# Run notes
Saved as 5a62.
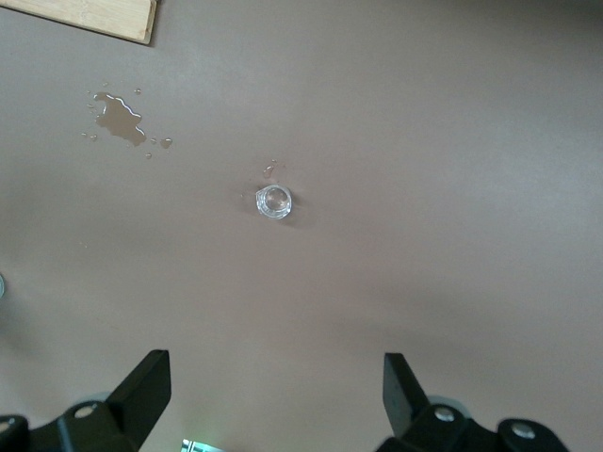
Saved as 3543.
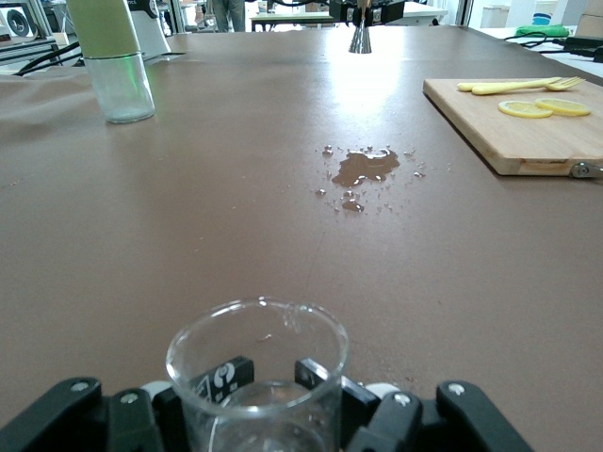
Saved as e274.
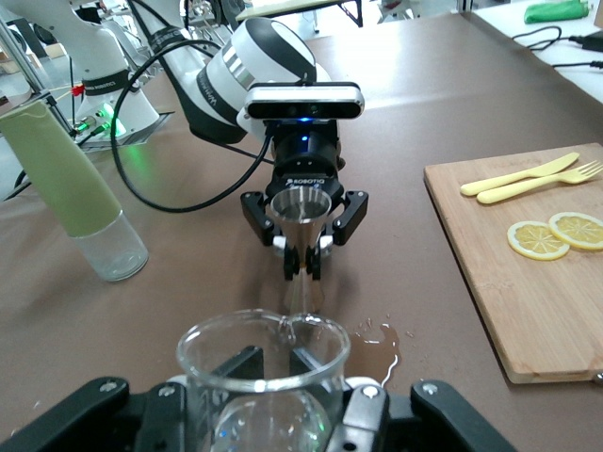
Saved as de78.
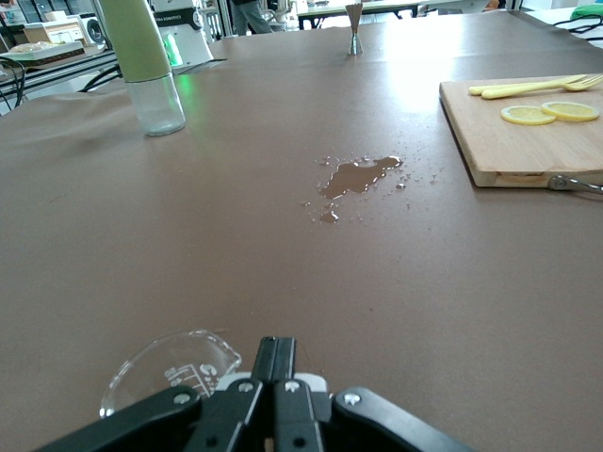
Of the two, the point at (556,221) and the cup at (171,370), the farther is the point at (556,221).
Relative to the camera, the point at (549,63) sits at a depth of 68.7 centimeters.
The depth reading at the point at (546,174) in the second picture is 32.1 centimeters.
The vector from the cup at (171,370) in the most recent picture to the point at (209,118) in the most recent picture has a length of 50.5 centimeters.
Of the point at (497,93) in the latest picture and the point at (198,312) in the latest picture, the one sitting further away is the point at (497,93) in the latest picture.
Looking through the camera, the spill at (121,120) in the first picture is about 55.9 centimeters away.
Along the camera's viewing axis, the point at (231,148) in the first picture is 55.9 centimeters out.
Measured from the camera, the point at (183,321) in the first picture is 61.6 centimeters away.
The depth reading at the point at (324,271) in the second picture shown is 22.6 centimeters.
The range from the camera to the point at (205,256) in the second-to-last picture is 50.5 centimeters.
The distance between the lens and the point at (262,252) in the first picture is 58.7 centimeters.
